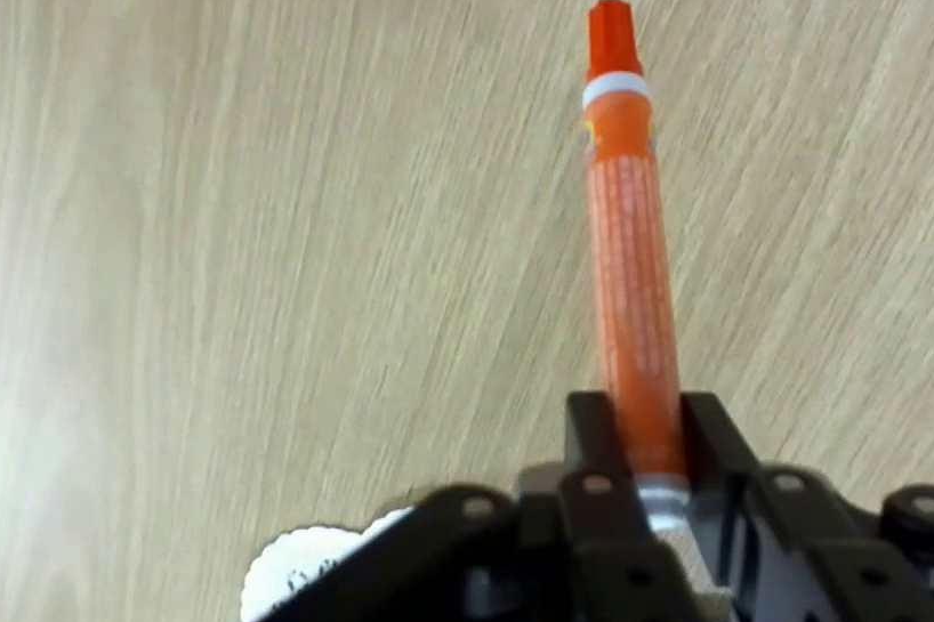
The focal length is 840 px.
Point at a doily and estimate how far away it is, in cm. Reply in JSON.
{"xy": [282, 558], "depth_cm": 35.9}
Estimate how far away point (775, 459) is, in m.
0.278
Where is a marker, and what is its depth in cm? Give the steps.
Pixel: (630, 263)
Endpoints: (592, 269), (667, 262)
Span in pixels = √((667 - 592)² + (269 - 262)²) = 75 px
True span ≈ 1.5 cm
Distance from the camera = focal length × true span / span in pixels = 840 × 1.5 / 75 = 16.8 cm
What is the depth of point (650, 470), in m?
0.149
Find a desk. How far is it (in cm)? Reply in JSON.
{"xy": [266, 228], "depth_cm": 31.1}
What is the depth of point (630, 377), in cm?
15.5
